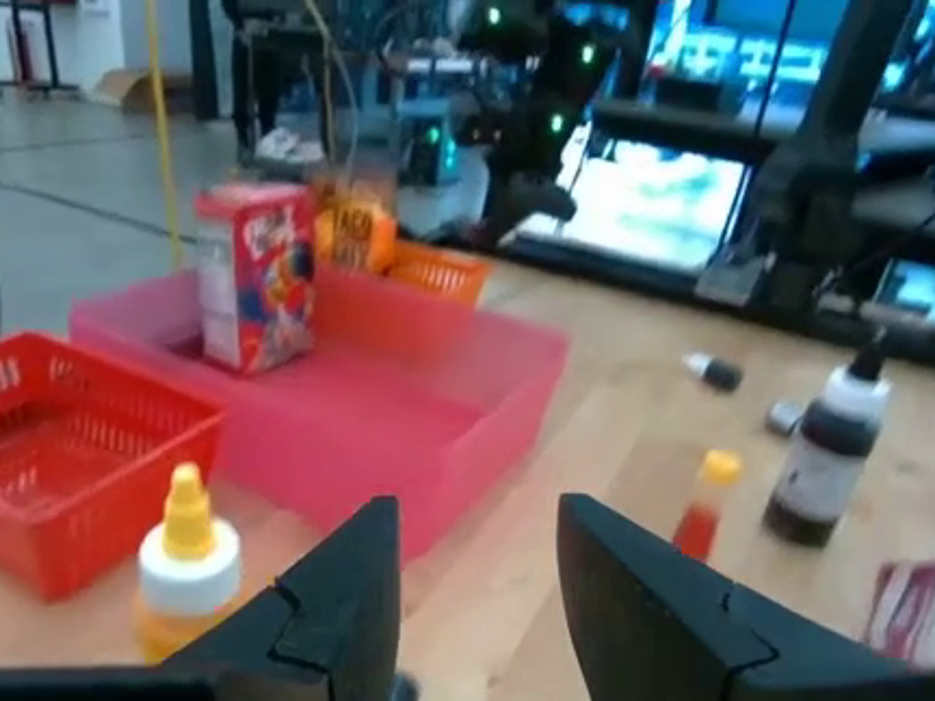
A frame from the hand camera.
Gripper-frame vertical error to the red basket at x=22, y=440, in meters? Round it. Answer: Down: 0.10 meters.
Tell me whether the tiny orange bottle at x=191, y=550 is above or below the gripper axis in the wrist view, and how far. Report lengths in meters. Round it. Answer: Down: 0.05 meters.
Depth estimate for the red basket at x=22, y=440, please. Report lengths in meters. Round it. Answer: 0.39 meters.
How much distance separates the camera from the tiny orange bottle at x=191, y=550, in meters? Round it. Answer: 0.19 meters.
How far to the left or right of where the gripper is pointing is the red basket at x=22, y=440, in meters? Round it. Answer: Left: 0.23 meters.
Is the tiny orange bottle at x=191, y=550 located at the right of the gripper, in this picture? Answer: Nope.
